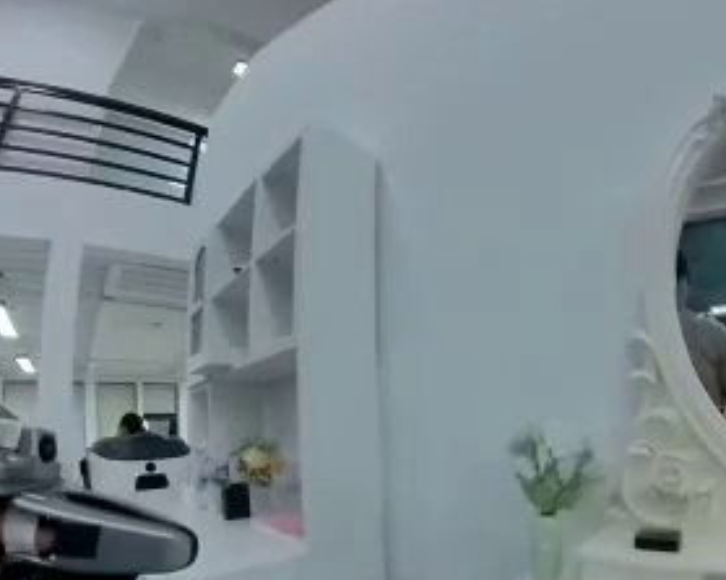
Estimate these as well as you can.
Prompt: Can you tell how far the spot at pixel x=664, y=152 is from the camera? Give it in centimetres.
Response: 66.0 centimetres

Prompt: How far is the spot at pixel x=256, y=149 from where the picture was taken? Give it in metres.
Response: 2.344 metres

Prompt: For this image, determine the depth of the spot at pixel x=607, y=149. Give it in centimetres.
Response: 75.6 centimetres

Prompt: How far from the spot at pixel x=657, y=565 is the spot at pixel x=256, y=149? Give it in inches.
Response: 98.9 inches

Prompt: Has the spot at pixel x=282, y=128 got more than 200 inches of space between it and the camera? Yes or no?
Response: no

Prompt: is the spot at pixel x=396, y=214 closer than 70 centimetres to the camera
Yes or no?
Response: no

